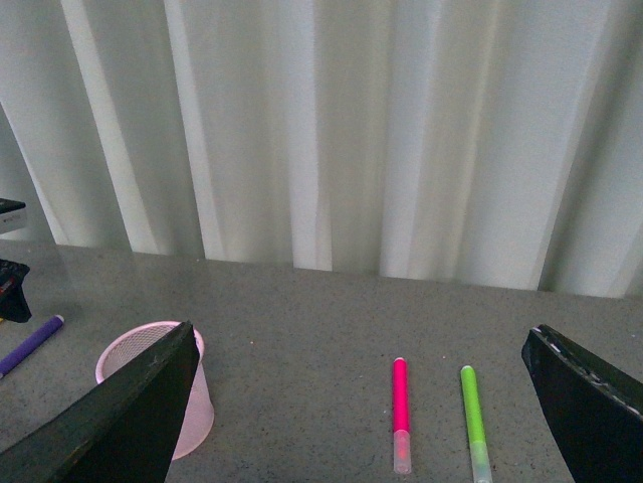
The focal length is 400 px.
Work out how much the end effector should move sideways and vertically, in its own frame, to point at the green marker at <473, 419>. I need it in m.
right by 0.142 meters, down by 0.275 meters
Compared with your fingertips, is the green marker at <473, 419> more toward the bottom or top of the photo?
bottom
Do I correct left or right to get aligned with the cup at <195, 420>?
left
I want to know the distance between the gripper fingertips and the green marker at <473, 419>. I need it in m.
~0.358 meters
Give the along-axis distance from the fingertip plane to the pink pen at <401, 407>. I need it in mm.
~197 millimeters
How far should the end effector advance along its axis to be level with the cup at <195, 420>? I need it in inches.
~6.6 inches
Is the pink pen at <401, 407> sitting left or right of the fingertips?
right
